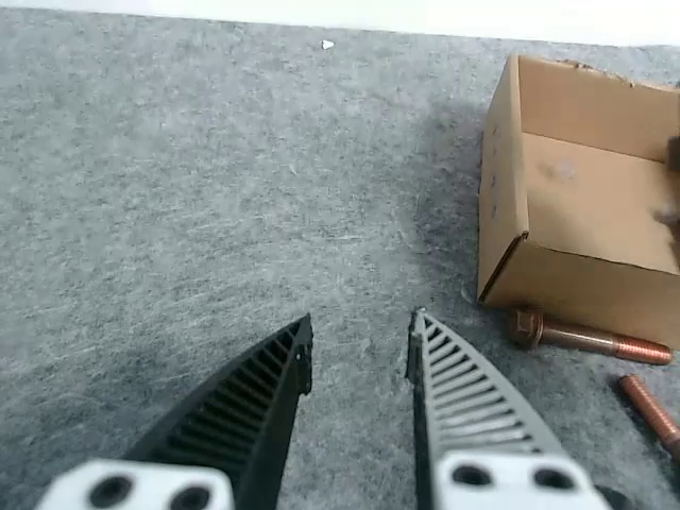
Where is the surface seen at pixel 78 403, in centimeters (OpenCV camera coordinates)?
(-9.7, 5.5, 17.8)

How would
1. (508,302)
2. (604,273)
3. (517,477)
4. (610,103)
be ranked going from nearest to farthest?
(517,477) → (604,273) → (508,302) → (610,103)

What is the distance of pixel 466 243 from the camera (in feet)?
0.828

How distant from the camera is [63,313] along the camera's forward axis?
7.92 inches

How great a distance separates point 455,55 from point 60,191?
30.3cm

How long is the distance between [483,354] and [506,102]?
0.460ft

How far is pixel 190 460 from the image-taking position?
0.082m

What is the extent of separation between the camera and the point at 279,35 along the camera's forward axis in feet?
1.236

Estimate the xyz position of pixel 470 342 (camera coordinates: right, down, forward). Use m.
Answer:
(0.058, 0.039, 0.213)

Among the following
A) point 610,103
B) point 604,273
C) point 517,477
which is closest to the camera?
point 517,477

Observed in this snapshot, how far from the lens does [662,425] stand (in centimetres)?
19.0

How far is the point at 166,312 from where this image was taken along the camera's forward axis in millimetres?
207

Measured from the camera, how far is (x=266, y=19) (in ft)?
1.270

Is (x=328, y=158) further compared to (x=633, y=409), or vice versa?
(x=328, y=158)

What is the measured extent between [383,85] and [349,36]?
7.2 cm

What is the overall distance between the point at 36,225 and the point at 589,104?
31.7 centimetres

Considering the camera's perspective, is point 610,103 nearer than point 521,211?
No

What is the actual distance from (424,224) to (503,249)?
60 mm

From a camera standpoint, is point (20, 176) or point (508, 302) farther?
point (20, 176)

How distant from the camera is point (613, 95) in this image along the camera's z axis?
29.1 cm

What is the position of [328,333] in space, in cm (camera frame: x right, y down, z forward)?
(-0.5, 3.4, 20.8)

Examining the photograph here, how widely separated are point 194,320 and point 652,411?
19.2cm

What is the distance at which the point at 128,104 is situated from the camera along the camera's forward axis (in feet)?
0.981
